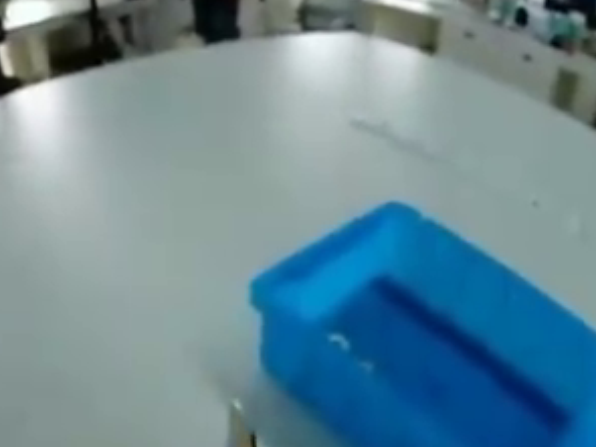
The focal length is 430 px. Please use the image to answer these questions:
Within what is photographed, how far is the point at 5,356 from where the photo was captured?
0.614 ft

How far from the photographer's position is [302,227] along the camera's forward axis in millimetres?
315

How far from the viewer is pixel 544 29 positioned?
155.34 inches

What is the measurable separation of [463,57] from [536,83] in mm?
467

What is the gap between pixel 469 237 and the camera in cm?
33.2

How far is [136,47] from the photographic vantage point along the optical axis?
1.970 m

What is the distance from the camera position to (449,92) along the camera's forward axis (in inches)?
27.40

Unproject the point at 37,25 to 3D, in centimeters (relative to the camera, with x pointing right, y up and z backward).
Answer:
(-113.4, 95.7, -153.9)

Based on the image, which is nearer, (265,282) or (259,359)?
(265,282)

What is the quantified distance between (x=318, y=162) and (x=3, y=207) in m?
0.290

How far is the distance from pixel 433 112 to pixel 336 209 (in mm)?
334

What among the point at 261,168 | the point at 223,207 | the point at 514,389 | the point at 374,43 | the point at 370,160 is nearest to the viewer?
the point at 514,389

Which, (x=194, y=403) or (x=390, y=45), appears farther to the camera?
(x=390, y=45)

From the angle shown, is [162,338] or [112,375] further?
[162,338]

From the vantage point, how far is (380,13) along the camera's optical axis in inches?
117.23

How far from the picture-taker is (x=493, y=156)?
487 mm

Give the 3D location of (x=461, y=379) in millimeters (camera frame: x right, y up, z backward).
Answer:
(94, -83, -215)

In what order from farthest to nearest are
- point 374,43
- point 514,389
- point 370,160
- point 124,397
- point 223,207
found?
point 374,43, point 370,160, point 223,207, point 514,389, point 124,397

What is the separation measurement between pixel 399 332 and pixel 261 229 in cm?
12.4

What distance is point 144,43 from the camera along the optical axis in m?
2.003

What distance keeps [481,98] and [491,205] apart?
416 mm

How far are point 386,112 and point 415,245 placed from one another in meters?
0.345

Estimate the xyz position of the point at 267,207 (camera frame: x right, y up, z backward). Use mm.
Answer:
(-23, 13, -332)
